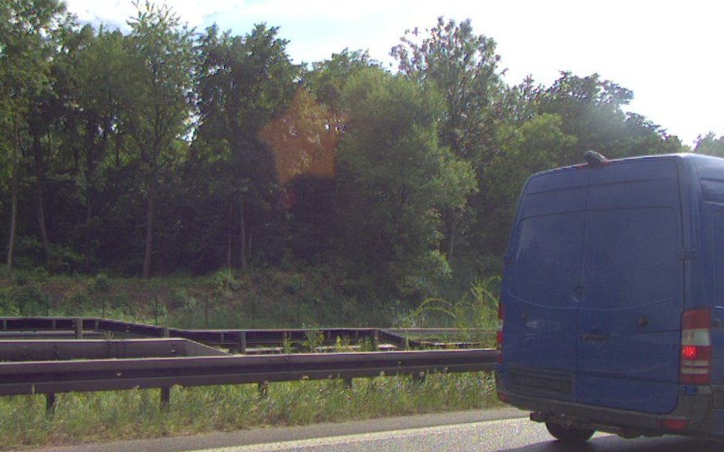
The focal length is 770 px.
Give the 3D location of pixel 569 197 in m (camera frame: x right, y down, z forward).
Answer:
(1.58, -0.20, 6.53)

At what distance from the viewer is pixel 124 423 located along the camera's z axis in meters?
7.35

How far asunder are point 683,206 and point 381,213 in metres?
39.6

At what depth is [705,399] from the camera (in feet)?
21.2

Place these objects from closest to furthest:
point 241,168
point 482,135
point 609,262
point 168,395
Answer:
point 609,262 < point 168,395 < point 241,168 < point 482,135

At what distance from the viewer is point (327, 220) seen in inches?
2268

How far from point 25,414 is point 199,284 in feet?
112

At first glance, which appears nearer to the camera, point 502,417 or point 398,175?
point 502,417

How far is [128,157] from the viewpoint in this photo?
181ft

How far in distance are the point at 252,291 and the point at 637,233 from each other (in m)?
36.8

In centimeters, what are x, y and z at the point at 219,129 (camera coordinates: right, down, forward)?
(-1082, -707, 5810)

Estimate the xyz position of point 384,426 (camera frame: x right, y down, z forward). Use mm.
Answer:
(229, 2109, 8503)

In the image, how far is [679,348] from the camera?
6.29 meters

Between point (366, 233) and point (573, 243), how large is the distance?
44507 mm

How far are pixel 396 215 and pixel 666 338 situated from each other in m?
42.1

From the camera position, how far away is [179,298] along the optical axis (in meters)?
38.2

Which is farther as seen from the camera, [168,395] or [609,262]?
[168,395]

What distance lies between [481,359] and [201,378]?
304 cm

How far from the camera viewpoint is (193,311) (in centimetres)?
3723

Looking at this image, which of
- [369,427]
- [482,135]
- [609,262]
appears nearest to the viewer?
[609,262]

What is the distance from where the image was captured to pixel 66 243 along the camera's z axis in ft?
160

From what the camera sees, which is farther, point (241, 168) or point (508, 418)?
point (241, 168)

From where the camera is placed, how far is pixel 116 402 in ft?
26.3
